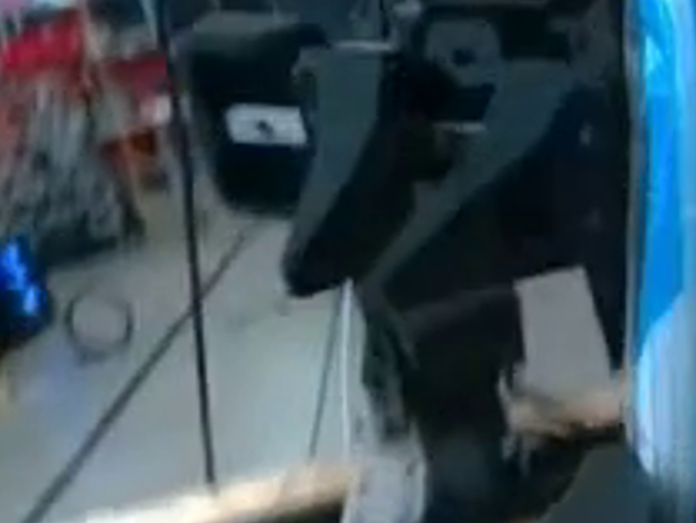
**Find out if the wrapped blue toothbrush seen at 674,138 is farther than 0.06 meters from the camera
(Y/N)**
Y

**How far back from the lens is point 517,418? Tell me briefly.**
From the lens, point 517,418 is about 0.67 meters away.

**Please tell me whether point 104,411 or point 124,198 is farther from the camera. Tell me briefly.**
Between point 124,198 and point 104,411, the one that lies farther from the camera is point 124,198.

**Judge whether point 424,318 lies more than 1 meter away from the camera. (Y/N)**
N

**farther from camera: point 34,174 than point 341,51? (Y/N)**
Y

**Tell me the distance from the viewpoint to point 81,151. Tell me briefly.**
The depth of point 81,151 is 5.22 meters.

